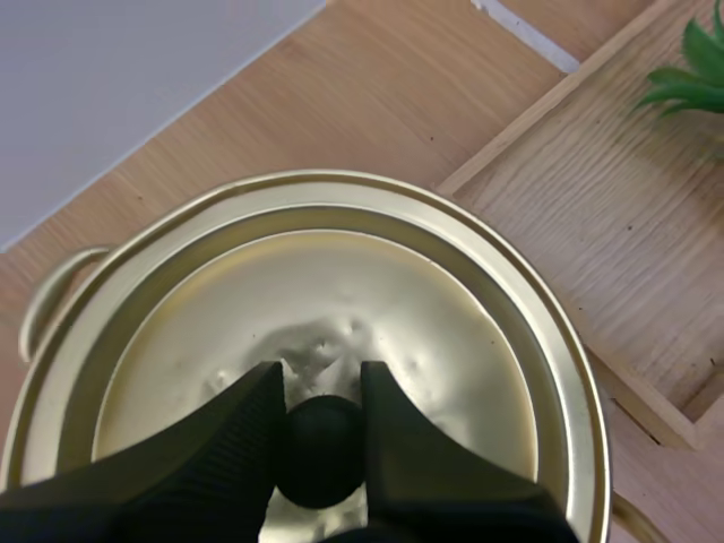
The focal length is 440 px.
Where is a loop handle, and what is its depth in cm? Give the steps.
Pixel: (51, 296)
Endpoints: (18, 346), (87, 249)
Size in pixels = √((87 − 18)² + (346 − 249)²) = 119 px
Actual size ≈ 3.7 cm
Distance from the camera = focal length × actual size / size in pixels = 440 × 3.7 / 119 = 13.7 cm
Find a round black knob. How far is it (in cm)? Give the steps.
Pixel: (322, 457)
Endpoints: (320, 396), (320, 508)
Size in pixels = 508 − 396 = 112 px
Actual size ≈ 2.8 cm
Distance from the camera = focal length × actual size / size in pixels = 440 × 2.8 / 112 = 11.0 cm
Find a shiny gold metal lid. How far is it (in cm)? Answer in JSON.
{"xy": [339, 282], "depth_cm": 14.7}
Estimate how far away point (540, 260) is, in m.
0.22
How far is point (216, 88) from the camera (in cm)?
26.7
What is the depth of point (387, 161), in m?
0.25
